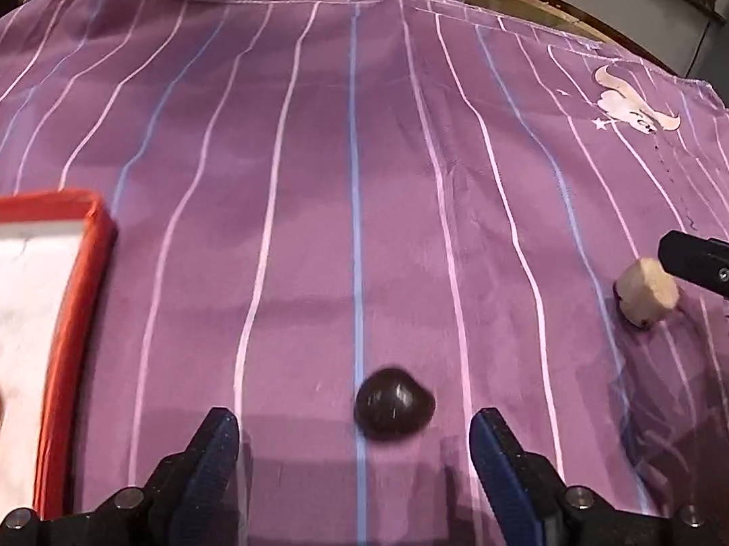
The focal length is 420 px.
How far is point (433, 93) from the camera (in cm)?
24.1
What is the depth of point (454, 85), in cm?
26.4
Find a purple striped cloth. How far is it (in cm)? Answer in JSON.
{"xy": [357, 156], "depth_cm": 21.5}
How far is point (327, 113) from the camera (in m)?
0.23
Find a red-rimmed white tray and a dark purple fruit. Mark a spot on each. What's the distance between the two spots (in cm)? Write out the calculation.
Red-rimmed white tray: at (78, 324), depth ≈ 13.7 cm
Dark purple fruit: at (394, 405), depth ≈ 13.6 cm
Difference across the image ≈ 12.5 cm
Depth difference = 13.7 − 13.6 = 0.1 cm
Total distance = √(difference across the image² + depth difference²) = √(12.5² + 0.1²) = 12.5 cm
